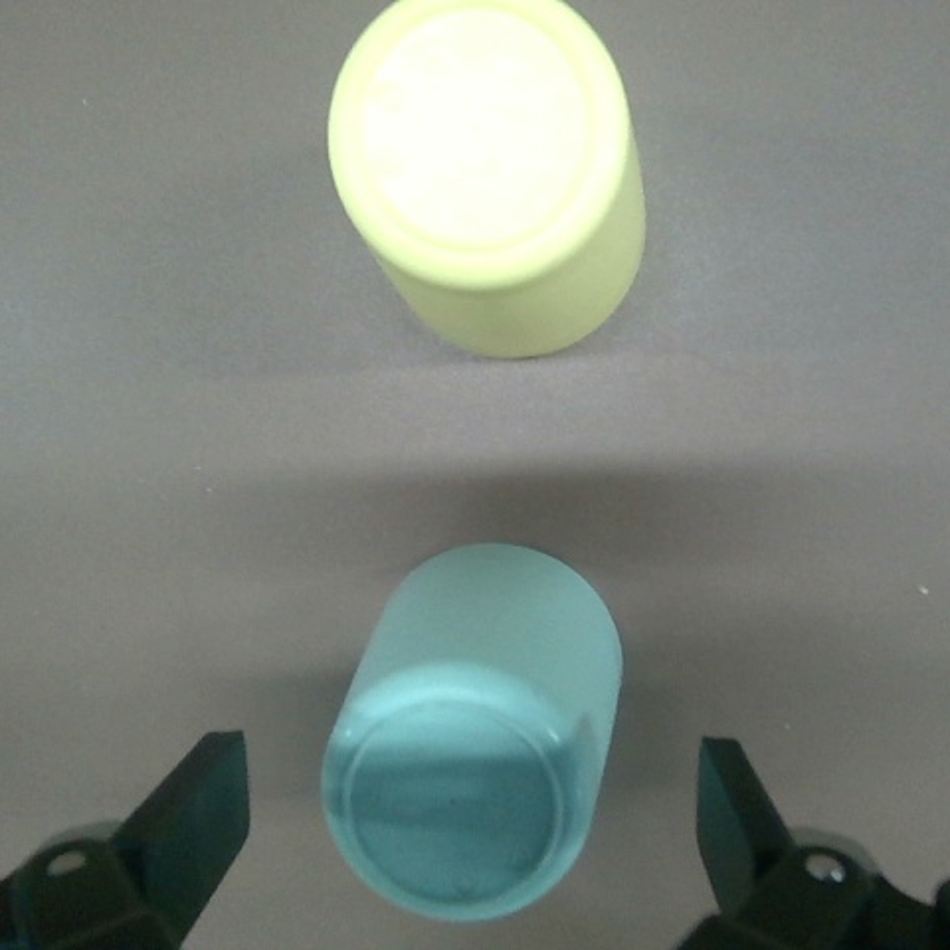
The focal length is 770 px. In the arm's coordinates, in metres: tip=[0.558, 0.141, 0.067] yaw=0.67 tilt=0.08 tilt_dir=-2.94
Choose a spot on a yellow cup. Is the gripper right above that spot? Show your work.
Yellow cup: pixel (483, 163)
Spot straight below the gripper: (481, 756)
Offset right in the picture ≈ 0.003 m
Offset up in the picture ≈ 0.119 m
Picture right, in the arm's axes = (cos(yaw), sin(yaw)) = (cos(0.67), sin(0.67)) = (0.784, 0.621)
Picture up, in the arm's axes = (-sin(yaw), cos(yaw)) = (-0.621, 0.784)
Move = offset right × picture right + offset up × picture up = 0.003 × (0.784, 0.621) + 0.119 × (-0.621, 0.784) = (-0.072, 0.095) m
Goal = tip + move = (0.558, 0.141) + (-0.072, 0.095) = (0.486, 0.236) m
Distance to move = √((-0.072)² + 0.095²) = 0.119 m
Lined up (within 0.02 m)? 0.119 ≥ 0.02, so no
